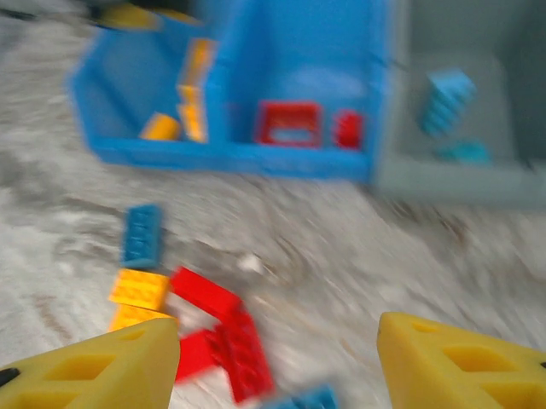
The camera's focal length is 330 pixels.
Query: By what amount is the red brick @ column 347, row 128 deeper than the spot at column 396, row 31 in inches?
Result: 2.5 inches.
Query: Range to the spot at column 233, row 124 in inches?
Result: 12.9 inches.
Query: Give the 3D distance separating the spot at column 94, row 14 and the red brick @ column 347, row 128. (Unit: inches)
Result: 10.1 inches.
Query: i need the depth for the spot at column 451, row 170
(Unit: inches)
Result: 10.9 inches.
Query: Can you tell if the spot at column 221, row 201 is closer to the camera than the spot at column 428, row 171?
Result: No.
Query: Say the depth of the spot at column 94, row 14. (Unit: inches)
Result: 11.2 inches.
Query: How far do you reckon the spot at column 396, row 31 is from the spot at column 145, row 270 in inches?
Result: 12.8 inches.
